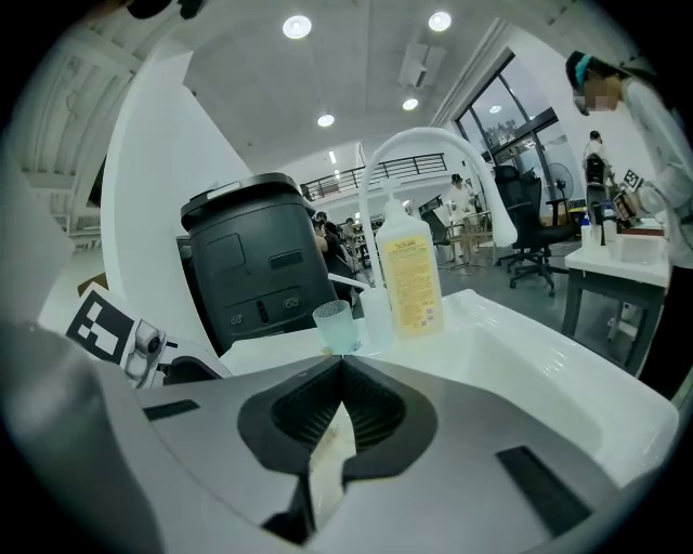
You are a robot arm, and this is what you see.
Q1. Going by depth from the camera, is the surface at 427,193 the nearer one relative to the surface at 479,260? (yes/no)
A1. no

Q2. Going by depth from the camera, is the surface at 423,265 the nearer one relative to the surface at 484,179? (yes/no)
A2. no

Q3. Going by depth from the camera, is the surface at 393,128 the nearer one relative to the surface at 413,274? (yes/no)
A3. no

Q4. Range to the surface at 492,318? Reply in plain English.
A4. 25.4 centimetres from the camera.

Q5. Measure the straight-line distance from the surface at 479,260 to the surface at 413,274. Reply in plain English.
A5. Around 302.6 centimetres.

